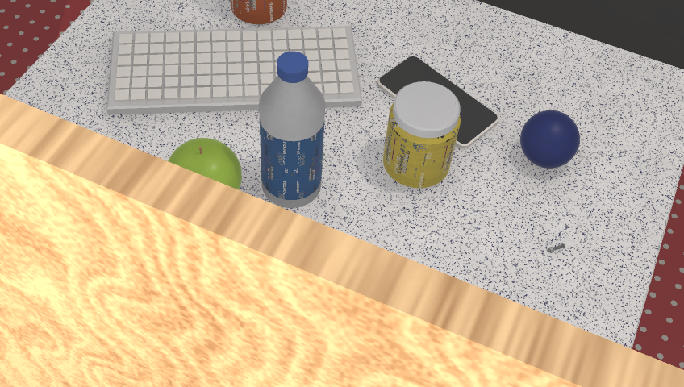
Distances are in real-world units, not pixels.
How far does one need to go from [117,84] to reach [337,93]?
262 millimetres

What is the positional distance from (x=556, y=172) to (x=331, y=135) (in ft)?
0.868

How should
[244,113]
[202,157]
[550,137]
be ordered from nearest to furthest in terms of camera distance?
[202,157]
[550,137]
[244,113]

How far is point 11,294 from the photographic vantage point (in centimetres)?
44.3

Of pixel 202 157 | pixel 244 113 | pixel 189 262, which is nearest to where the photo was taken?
pixel 189 262

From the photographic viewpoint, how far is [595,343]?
0.289 metres

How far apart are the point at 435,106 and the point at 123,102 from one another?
369 millimetres

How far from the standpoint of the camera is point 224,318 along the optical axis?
35.6 cm

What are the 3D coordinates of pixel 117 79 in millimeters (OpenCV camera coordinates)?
(-268, -136, 1060)

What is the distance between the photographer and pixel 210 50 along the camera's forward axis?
110.2 centimetres

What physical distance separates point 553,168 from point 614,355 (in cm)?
74.9

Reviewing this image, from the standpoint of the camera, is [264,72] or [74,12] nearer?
[264,72]

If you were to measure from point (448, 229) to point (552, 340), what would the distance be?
68.9 cm

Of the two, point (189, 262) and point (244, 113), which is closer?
point (189, 262)

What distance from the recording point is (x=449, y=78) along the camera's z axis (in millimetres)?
1114

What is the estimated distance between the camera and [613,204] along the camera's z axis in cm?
100.9

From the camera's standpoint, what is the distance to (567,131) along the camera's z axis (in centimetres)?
98.7

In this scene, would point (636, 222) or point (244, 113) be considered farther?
point (244, 113)

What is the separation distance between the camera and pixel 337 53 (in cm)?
110.6

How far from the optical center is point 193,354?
398mm

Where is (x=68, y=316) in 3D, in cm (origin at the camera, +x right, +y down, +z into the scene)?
(-13.2, 6.0, 43.1)

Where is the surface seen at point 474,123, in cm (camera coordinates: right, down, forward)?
(15.8, -8.3, 106.0)

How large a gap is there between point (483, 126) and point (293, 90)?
0.295 metres
